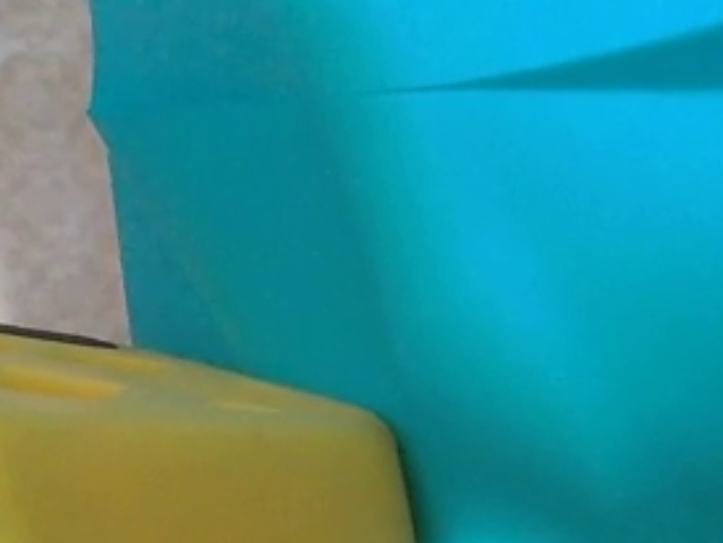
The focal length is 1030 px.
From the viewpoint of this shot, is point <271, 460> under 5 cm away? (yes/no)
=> No
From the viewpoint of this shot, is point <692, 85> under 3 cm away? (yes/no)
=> No
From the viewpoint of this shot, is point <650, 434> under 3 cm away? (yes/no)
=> No
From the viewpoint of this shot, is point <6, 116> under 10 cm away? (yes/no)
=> No
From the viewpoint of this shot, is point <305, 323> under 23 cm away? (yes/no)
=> Yes
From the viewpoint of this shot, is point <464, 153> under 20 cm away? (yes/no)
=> Yes
